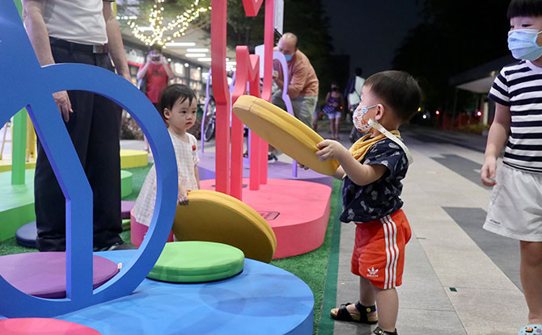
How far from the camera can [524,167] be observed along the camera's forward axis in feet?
6.84

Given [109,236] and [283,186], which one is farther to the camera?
[283,186]

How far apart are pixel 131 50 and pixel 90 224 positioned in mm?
15942

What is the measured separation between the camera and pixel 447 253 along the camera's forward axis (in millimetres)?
3488

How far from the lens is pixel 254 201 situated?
12.8 ft

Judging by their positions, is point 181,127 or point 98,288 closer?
point 98,288

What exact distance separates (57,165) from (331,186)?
437cm

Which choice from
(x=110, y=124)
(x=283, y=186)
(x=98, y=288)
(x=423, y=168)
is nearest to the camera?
(x=98, y=288)

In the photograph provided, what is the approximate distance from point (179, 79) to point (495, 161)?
24.6 meters

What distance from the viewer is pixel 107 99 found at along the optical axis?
2682mm

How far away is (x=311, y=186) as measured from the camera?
4.65 m

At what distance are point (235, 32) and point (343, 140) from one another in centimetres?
588

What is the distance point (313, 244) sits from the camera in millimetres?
3398

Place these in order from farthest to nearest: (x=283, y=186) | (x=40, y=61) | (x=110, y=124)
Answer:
1. (x=283, y=186)
2. (x=110, y=124)
3. (x=40, y=61)

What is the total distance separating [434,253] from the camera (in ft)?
11.5

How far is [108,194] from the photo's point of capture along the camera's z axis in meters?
2.79

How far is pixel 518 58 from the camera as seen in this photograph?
2.07m

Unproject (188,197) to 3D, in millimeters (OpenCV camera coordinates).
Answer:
(-416, 152, 2445)

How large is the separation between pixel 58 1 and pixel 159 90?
5.59 meters

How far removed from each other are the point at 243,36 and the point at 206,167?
13288mm

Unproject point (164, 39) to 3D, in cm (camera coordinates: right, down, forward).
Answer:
(-319, -384, 1448)

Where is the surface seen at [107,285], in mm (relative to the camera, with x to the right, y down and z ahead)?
(-606, 437, 1785)

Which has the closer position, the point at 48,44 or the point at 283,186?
the point at 48,44
